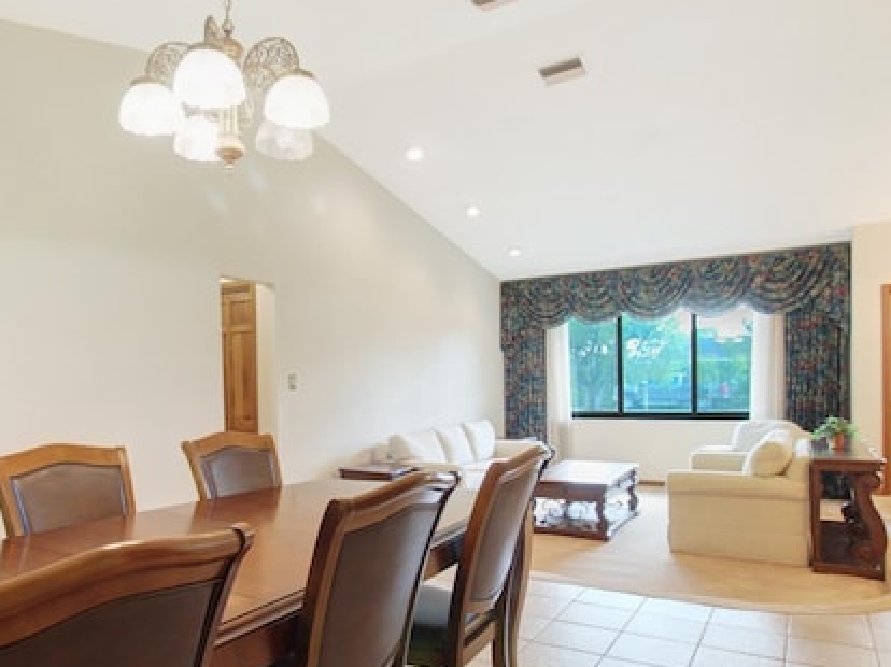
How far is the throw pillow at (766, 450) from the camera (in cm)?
396.9
